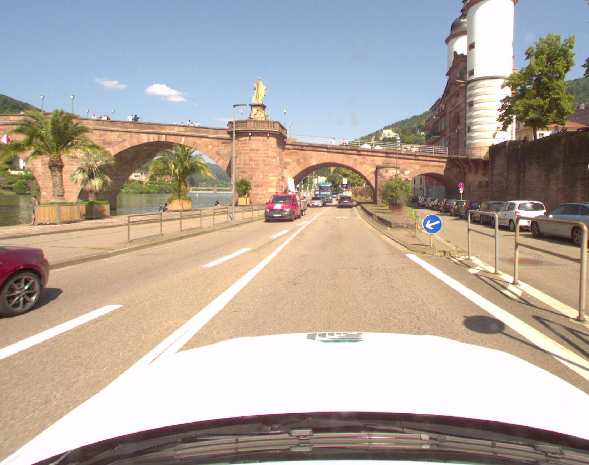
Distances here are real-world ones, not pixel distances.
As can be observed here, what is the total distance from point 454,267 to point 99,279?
746cm

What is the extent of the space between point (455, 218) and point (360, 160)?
1834cm

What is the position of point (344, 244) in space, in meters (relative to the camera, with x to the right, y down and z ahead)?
(1.70, 0.39, 11.46)

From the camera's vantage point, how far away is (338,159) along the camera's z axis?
42.1 meters

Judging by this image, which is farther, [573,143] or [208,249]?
[573,143]

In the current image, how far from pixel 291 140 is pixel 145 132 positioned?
19.0 m

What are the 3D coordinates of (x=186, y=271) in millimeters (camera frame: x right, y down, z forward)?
(-2338, 822, 7991)

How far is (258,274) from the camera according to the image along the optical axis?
7409mm

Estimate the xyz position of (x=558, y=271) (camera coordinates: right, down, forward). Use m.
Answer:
(5.50, 0.83, 6.79)

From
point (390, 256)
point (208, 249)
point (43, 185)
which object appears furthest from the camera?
point (43, 185)

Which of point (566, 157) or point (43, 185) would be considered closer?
point (566, 157)

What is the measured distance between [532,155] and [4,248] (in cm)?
2405

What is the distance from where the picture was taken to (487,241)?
12001mm

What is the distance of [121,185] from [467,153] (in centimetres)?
4959

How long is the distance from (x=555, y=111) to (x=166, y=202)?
96.4ft

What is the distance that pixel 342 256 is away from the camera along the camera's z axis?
9.19m

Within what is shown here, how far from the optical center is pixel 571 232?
10824 millimetres

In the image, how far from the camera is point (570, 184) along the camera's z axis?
1592 cm

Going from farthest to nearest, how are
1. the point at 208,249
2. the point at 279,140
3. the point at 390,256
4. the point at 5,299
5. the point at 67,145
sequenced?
the point at 279,140, the point at 67,145, the point at 208,249, the point at 390,256, the point at 5,299

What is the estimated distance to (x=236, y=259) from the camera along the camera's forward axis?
30.5 feet

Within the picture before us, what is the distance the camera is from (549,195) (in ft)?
58.7

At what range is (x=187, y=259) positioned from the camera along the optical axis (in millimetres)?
9643

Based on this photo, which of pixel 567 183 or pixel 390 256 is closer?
pixel 390 256
